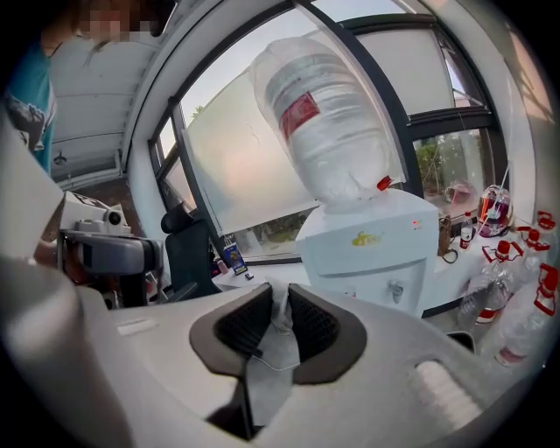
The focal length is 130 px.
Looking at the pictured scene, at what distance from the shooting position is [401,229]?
181 mm

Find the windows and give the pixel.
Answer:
[255, 166]

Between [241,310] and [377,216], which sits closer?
[241,310]

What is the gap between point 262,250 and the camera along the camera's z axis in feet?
4.451

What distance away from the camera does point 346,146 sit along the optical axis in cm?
20.7

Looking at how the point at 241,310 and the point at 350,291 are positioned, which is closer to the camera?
the point at 241,310

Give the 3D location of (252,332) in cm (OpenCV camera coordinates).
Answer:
(-1.9, 7.5, 7.2)

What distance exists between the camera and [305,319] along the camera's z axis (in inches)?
3.03

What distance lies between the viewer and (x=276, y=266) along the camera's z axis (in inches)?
42.89

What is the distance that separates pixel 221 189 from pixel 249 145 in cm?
48.6

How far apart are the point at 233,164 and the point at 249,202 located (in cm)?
35.2

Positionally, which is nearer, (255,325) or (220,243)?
(255,325)

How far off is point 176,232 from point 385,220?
1.196 metres

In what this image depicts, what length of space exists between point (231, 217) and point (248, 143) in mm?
683

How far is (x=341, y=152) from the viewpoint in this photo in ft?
0.707

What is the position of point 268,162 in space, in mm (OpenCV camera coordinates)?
(-84, -423, 890)

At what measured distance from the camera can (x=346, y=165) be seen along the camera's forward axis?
0.732 ft

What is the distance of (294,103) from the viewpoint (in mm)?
217
